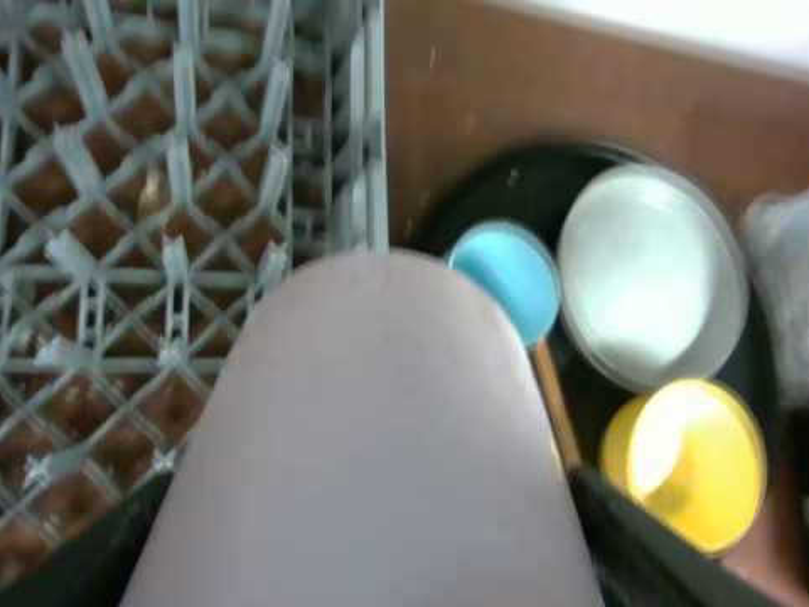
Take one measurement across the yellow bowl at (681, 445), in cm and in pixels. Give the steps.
Actual span ≈ 12.3 cm
Edges: (625, 404), (759, 504)
Apparent span = √((759 − 625)² + (504 − 404)²) = 167 px
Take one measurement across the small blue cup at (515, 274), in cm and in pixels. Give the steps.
Actual span ≈ 7.6 cm
Edges: (470, 228), (556, 316)
Apparent span = √((556 − 470)² + (316 − 228)²) = 123 px
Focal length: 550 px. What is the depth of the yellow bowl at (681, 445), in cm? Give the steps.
Depth = focal length × actual span / apparent span = 550 × 12.3 / 167 = 40.5 cm
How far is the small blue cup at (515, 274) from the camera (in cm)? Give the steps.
Depth = focal length × actual span / apparent span = 550 × 7.6 / 123 = 34.0 cm
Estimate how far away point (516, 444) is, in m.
0.074
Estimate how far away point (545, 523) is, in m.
0.069
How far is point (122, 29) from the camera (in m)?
0.364
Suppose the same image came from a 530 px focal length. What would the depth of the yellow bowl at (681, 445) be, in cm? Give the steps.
Depth = focal length × actual span / apparent span = 530 × 12.3 / 167 = 39.0 cm
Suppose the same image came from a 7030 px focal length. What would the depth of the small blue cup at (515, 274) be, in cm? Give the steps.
Depth = focal length × actual span / apparent span = 7030 × 7.6 / 123 = 434.4 cm
